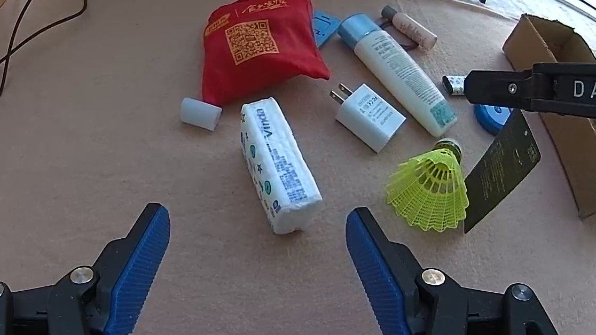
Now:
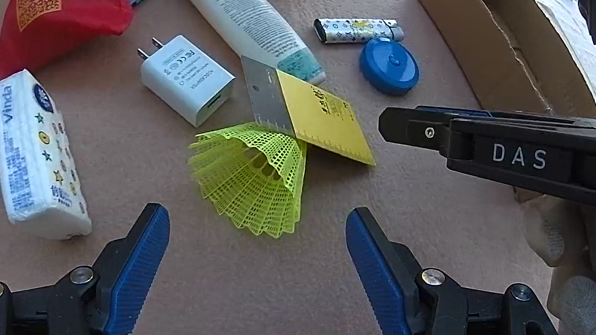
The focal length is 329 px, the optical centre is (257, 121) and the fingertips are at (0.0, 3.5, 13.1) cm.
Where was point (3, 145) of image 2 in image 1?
[268, 154]
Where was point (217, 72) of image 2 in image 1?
[395, 114]
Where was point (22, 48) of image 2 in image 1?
[234, 79]
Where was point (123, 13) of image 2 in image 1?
[319, 61]
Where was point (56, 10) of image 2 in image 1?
[275, 53]
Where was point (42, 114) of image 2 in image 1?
[293, 133]
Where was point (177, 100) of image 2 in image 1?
[368, 132]
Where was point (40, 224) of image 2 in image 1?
[302, 214]
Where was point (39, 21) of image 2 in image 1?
[260, 59]
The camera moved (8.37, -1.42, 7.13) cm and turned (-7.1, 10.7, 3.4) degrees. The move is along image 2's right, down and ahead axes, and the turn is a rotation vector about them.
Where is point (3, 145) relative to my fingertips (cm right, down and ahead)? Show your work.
In image 1: (268, 154)
Lens distortion: too large to triangulate
Estimated depth ~ 11.2 cm
Right of the camera ~ -11.1 cm
Down from the camera ~ 1.0 cm
From the fingertips = (right, down, depth) - fingertips = (-11.1, 1.0, 11.2) - (0.0, 3.5, 13.1) = (-11.1, -2.5, -1.9) cm
Between the fingers? no
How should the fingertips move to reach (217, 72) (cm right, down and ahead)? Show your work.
In image 1: (395, 114)
Lens distortion: too large to triangulate
Estimated depth ~ 18.6 cm
Right of the camera = (x - centre x) * depth / focal length = (217 - 257) * 18.6 / 329 = -2.3 cm
Down from the camera = (y - centre y) * depth / focal length = (72 - 121) * 18.6 / 329 = -2.8 cm
From the fingertips = (right, down, depth) - fingertips = (-2.3, -2.8, 18.6) - (0.0, 3.5, 13.1) = (-2.3, -6.3, 5.5) cm
Between the fingers? no
